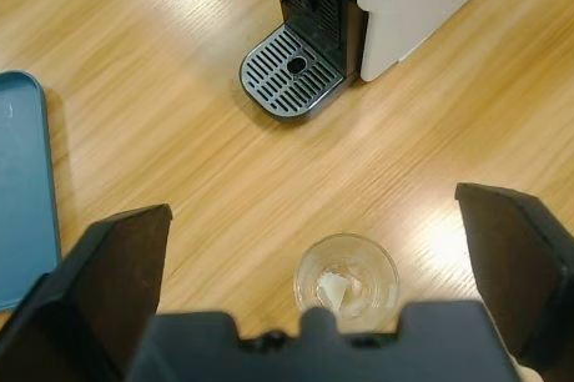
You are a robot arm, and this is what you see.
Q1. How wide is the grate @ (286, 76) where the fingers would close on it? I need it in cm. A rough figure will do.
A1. 8 cm

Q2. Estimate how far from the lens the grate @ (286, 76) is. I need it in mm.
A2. 347 mm

